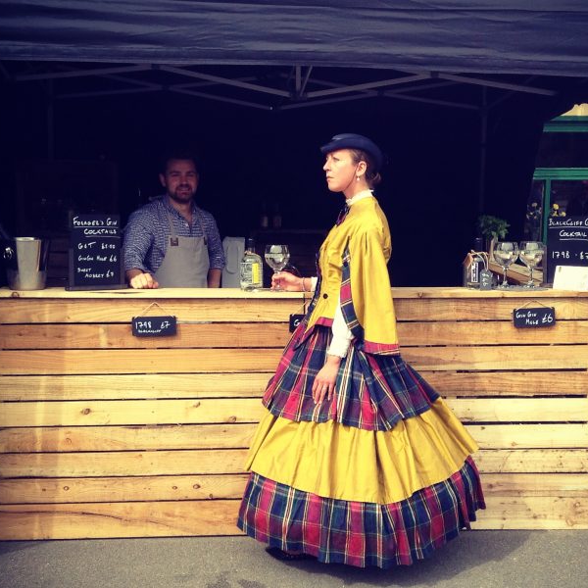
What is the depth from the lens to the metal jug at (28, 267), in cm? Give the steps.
Edges: (26, 236), (26, 290)
Physical span across the line of sight ~ 26.0 cm
Apparent span = 290 - 236 = 54 px
Focal length ~ 770 px
Distance = focal length * physical span / apparent span = 770 * 26.0 / 54 = 370.7 cm
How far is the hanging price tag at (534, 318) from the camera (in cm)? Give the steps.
Edges: (512, 318), (555, 317)
Physical span across the line of sight ~ 21.8 cm
Apparent span = sqrt((555 - 512)**2 + (318 - 317)**2) = 43 px
Distance = focal length * physical span / apparent span = 770 * 21.8 / 43 = 390.4 cm
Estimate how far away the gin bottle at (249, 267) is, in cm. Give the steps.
Edges: (251, 238), (251, 290)
Physical span across the line of sight ~ 25.8 cm
Apparent span = 290 - 238 = 52 px
Distance = focal length * physical span / apparent span = 770 * 25.8 / 52 = 382.0 cm
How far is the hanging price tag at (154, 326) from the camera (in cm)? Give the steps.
Edges: (131, 327), (177, 326)
Physical span across the line of sight ~ 22.1 cm
Apparent span = sqrt((177 - 131)**2 + (327 - 326)**2) = 46 px
Distance = focal length * physical span / apparent span = 770 * 22.1 / 46 = 369.9 cm
